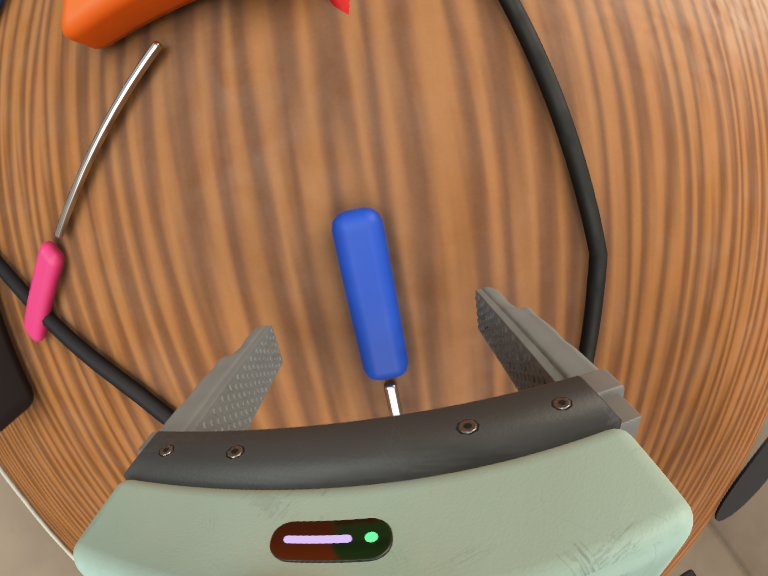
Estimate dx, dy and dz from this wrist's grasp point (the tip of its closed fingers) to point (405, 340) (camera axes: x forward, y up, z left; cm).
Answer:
(4.4, -1.3, -1.9)

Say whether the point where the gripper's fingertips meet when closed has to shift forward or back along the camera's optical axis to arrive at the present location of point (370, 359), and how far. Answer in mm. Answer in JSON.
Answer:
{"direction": "forward", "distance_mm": 26}

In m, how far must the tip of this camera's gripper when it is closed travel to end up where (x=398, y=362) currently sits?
0.04

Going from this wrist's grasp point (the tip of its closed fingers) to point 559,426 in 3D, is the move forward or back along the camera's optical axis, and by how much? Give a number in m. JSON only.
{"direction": "back", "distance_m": 0.127}

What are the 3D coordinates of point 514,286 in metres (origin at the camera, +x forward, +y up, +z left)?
(0.219, 0.001, -0.086)

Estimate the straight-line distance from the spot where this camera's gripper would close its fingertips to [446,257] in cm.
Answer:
6.6

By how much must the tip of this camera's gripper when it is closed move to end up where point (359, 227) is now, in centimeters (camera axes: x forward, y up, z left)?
(0.2, 5.4, 0.9)

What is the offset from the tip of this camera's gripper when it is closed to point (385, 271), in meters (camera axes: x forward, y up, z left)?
(0.012, 0.031, -0.006)

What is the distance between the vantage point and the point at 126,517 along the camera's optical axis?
1.74 inches

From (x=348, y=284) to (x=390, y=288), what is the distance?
0.079ft

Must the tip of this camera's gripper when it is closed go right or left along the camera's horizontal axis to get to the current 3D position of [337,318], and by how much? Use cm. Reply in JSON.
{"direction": "left", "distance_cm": 2.5}

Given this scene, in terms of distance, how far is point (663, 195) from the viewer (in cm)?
20.0

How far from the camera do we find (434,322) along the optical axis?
0.23 metres

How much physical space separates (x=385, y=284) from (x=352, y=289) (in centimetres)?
1.9

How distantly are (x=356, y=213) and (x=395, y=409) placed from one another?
0.435 feet

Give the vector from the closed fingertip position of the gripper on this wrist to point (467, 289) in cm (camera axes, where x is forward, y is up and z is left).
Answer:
(3.4, 2.1, -5.8)

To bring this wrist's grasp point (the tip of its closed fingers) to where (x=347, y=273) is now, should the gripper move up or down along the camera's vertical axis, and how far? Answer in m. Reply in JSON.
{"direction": "up", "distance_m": 0.030}

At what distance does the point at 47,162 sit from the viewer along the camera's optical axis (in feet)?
0.59

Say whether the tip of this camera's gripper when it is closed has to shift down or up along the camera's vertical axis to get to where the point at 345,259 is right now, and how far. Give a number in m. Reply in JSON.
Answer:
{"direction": "up", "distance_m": 0.038}

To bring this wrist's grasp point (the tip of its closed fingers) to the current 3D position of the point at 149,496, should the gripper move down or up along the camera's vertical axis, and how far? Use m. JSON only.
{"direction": "down", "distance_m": 0.021}
